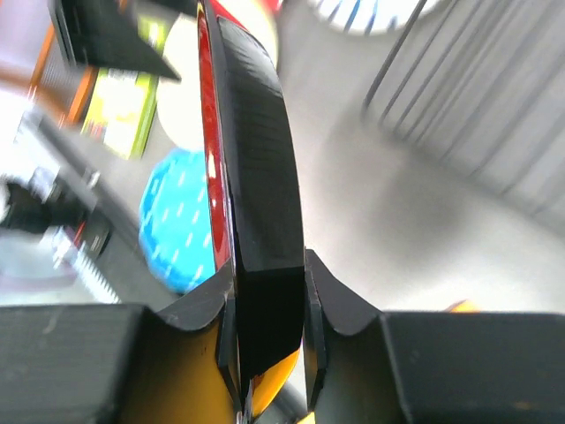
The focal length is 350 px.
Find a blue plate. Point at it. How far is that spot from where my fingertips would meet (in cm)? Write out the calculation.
Where the fingertips would meet: pixel (277, 253), depth ≈ 14.9 cm
Blue plate: pixel (175, 229), depth ≈ 51.3 cm
Ahead = object depth - fingertip depth = 51.3 - 14.9 = 36.4 cm
Right of the fingertips ≈ -15.8 cm
Down from the fingertips ≈ 0.8 cm
Total distance = √(ahead² + right² + down²) = √(36.4² + (-15.8)² + 0.8²) = 39.7 cm
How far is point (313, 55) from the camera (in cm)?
41.4
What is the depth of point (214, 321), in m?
0.07
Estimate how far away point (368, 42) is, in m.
0.38
